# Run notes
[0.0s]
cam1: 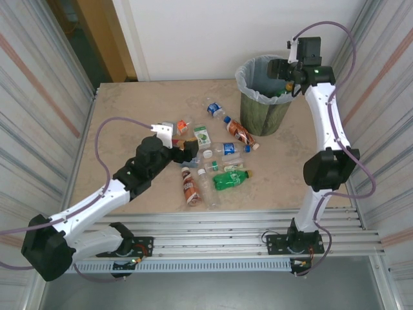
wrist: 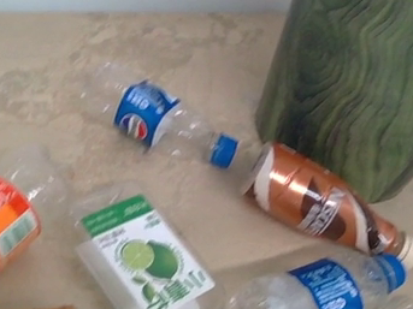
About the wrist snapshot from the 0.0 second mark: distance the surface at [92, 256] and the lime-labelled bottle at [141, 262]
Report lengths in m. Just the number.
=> 0.035
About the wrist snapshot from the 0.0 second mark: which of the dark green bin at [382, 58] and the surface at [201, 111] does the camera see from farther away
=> surface at [201, 111]
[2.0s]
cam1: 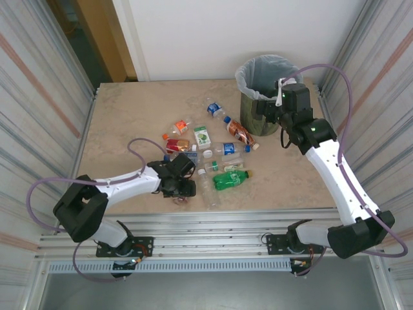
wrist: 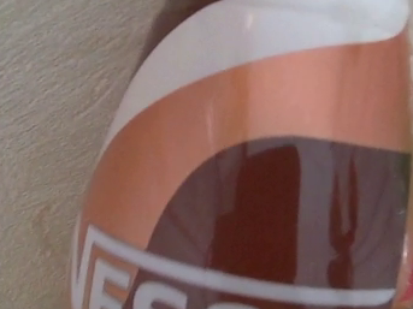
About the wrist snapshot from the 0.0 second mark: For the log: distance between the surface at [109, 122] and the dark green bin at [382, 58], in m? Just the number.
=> 0.255
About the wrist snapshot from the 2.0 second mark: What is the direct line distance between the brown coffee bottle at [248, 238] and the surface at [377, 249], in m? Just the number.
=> 0.018
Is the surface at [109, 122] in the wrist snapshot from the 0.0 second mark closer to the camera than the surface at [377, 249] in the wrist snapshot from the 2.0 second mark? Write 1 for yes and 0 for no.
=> 0
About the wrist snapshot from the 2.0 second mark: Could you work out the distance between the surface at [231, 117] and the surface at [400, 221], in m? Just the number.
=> 0.027
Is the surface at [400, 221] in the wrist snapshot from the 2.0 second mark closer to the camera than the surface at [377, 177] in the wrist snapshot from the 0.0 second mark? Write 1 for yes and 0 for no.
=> 1
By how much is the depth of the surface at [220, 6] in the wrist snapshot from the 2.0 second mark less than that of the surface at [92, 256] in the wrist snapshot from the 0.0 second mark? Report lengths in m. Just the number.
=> 0.259
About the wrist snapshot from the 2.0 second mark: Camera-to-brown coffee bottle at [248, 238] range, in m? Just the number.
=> 0.059
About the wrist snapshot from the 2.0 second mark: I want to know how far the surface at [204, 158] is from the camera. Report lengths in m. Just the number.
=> 0.061
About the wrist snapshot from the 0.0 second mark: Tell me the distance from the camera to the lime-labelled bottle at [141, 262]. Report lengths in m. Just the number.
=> 0.319
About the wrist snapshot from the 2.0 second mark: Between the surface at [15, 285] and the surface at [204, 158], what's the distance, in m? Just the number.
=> 0.068
